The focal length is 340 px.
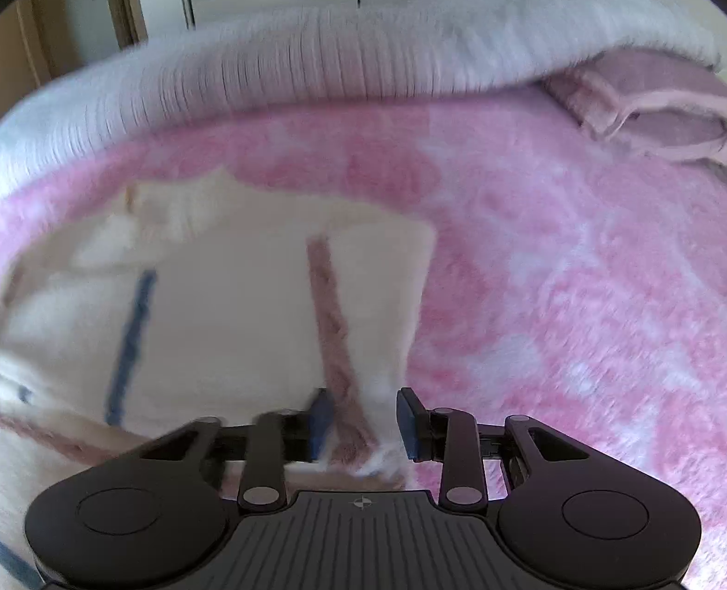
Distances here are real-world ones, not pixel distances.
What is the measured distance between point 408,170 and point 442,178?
0.033m

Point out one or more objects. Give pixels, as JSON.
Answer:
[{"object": "folded mauve blanket", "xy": [650, 114]}]

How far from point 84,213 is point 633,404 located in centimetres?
55.5

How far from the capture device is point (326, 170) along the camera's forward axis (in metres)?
0.307

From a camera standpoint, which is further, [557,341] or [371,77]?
[371,77]

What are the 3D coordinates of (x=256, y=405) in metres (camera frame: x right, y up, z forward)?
(-0.048, -0.049, 0.143)

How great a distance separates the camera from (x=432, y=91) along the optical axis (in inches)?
16.76

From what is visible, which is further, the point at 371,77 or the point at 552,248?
the point at 371,77

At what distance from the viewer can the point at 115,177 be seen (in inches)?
13.74

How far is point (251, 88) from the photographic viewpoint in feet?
1.300

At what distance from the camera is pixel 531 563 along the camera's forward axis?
36mm

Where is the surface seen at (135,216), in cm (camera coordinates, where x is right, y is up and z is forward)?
(-22.5, 8.1, 28.1)

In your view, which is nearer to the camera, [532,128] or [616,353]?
[616,353]

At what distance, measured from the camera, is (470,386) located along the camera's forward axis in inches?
6.87

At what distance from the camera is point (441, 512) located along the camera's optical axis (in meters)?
0.051

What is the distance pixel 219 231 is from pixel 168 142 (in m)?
0.265

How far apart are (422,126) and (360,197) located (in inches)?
6.20

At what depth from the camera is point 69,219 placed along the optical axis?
1.003 feet
